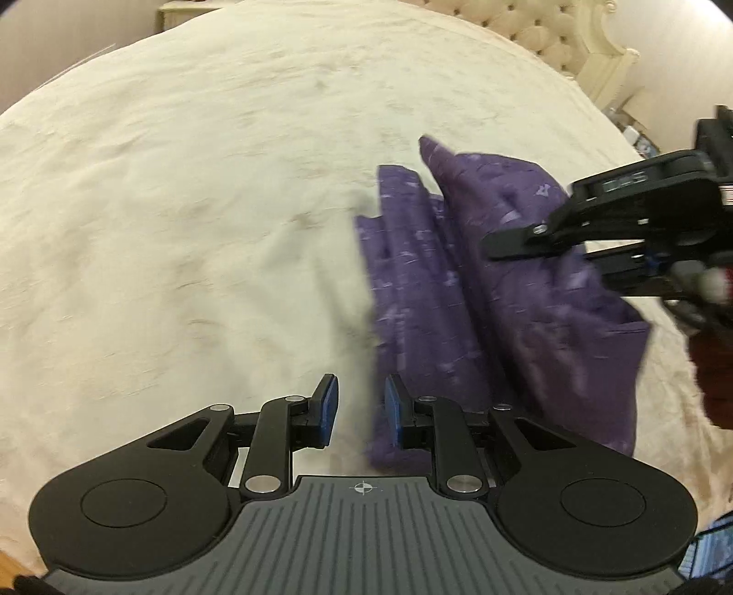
[INFO] real distance the spot at pixel [335, 360] to the spot at pixel [602, 69]: 73in
[INFO] measured depth of the spot at pixel [313, 378]: 8in
[INFO] depth reading for the spot at pixel [602, 69]: 41in
[INFO] farthest of the spot at pixel [327, 164] and the spot at pixel [360, 292]: The spot at pixel [327, 164]
